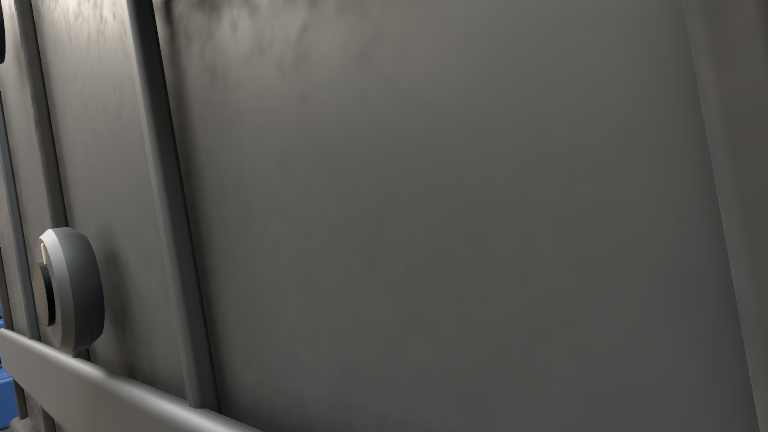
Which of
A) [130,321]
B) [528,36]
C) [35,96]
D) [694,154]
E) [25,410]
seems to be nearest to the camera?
[694,154]

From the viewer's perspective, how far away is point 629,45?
21.5 centimetres

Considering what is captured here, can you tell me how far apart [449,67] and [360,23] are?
0.086 metres

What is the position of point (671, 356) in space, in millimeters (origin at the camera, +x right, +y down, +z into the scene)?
(128, 62, 217)

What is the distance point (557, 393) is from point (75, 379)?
38.72 inches

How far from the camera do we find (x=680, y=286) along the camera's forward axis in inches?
8.33

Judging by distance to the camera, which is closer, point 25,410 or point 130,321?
point 130,321

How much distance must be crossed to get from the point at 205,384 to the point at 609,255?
1.585ft

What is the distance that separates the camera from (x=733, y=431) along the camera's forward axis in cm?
20.4

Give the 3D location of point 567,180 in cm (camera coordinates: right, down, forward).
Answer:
(9.1, -1.8, 24.3)

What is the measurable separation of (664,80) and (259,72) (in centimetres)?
33.2

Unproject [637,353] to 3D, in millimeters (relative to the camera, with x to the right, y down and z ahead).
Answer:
(118, 64, 228)

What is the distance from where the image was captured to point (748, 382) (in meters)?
0.198

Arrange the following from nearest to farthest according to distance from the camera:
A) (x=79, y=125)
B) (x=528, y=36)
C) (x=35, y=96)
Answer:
1. (x=528, y=36)
2. (x=79, y=125)
3. (x=35, y=96)

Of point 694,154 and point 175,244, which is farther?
point 175,244

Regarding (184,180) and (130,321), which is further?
(130,321)

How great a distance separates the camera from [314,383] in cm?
43.1

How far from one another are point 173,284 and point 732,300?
523 mm

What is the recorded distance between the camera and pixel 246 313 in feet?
1.671

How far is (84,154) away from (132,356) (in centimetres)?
38.2

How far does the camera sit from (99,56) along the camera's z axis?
77.0 centimetres

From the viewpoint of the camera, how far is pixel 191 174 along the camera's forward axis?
1.866 ft

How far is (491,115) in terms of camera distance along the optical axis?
0.884ft
